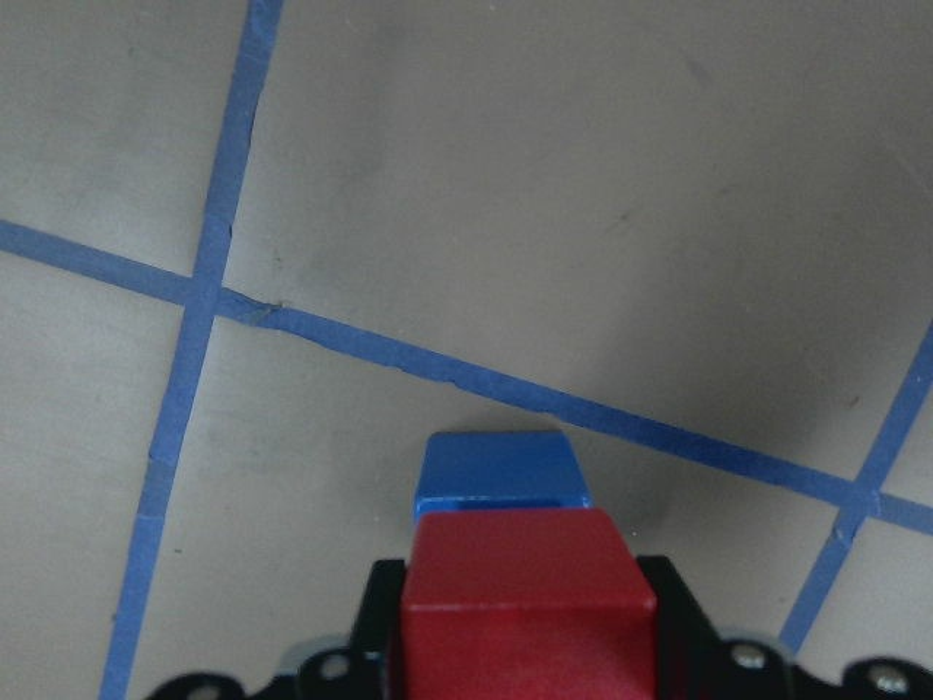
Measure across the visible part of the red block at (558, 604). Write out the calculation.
Real size ≈ 4.9 cm
Opposite edges: (403, 604), (655, 604)
Size in pixels = 655 - 403 = 252 px
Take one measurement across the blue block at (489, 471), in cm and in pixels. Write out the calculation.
Real size ≈ 4.7 cm
Opposite edges: (420, 477), (577, 465)
Size in pixels = √((577 - 420)² + (477 - 465)²) = 157 px
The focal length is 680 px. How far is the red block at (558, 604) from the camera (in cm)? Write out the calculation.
Distance from the camera = focal length · real size / size in pixels = 680 · 4.9 / 252 = 13.2 cm
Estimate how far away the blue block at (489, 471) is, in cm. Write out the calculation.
Distance from the camera = focal length · real size / size in pixels = 680 · 4.7 / 157 = 20.4 cm
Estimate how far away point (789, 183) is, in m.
0.213
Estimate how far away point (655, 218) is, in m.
0.216
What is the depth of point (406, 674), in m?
0.133
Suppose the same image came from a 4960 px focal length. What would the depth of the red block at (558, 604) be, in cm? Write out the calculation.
Distance from the camera = focal length · real size / size in pixels = 4960 · 4.9 / 252 = 96.4 cm
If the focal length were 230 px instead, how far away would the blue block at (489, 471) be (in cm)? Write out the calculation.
Distance from the camera = focal length · real size / size in pixels = 230 · 4.7 / 157 = 6.9 cm
